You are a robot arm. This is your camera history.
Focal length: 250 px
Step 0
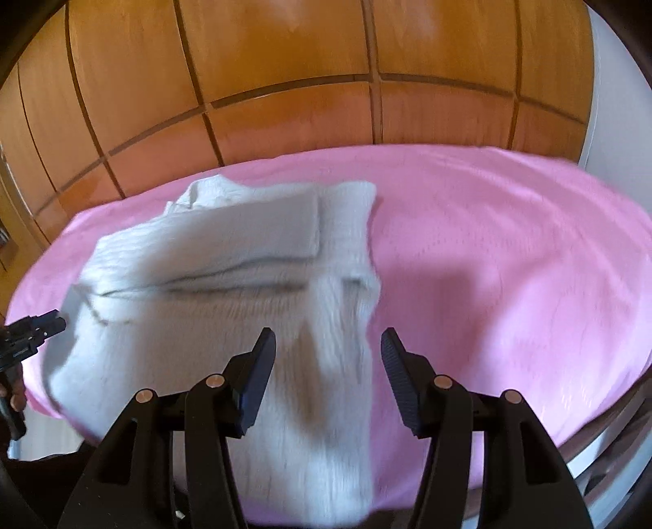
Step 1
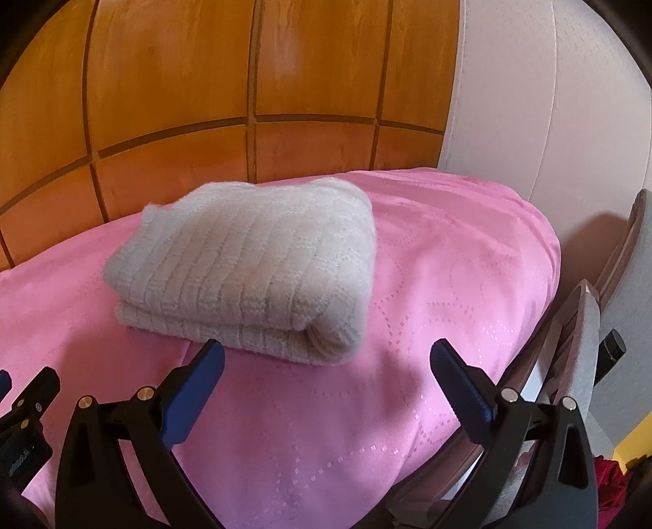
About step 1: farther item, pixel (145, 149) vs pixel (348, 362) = Pixel (145, 149)
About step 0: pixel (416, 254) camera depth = 0.232 metres
